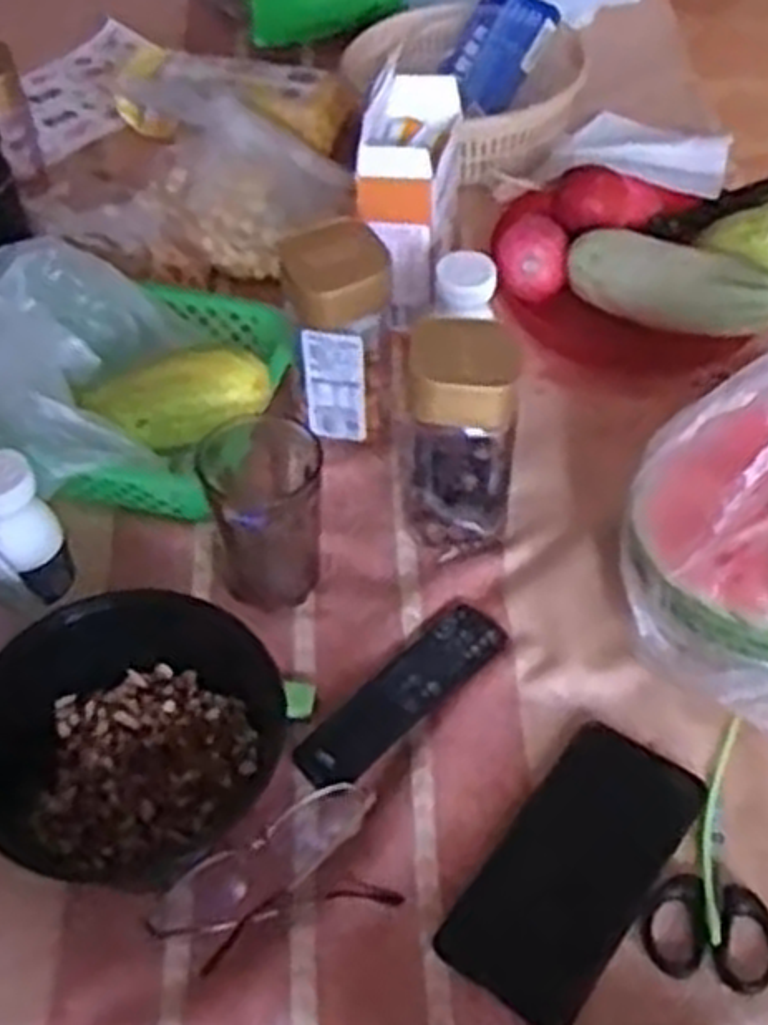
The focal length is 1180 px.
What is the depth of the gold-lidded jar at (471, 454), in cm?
73.5
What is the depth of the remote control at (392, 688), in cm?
68.9
